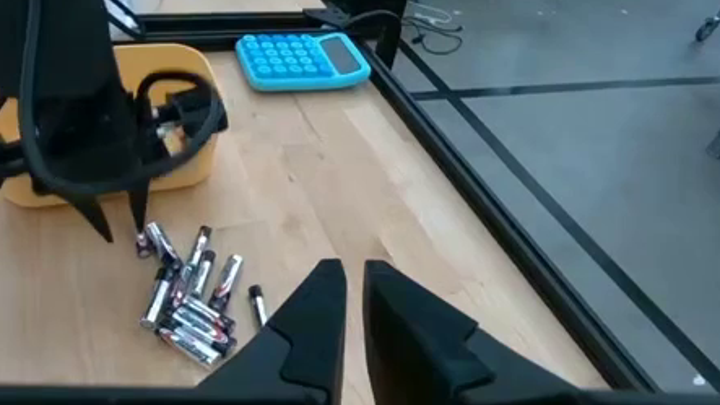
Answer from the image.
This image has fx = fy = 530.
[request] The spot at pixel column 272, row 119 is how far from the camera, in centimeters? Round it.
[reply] 58 cm
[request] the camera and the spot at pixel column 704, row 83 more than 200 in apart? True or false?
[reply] False
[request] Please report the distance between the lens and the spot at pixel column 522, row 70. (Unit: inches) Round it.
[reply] 110 in
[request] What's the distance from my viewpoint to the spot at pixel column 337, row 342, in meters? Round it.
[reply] 0.07 m
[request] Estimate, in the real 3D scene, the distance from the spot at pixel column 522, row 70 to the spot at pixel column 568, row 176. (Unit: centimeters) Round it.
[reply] 86 cm
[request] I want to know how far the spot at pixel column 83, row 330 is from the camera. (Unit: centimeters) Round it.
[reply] 35 cm
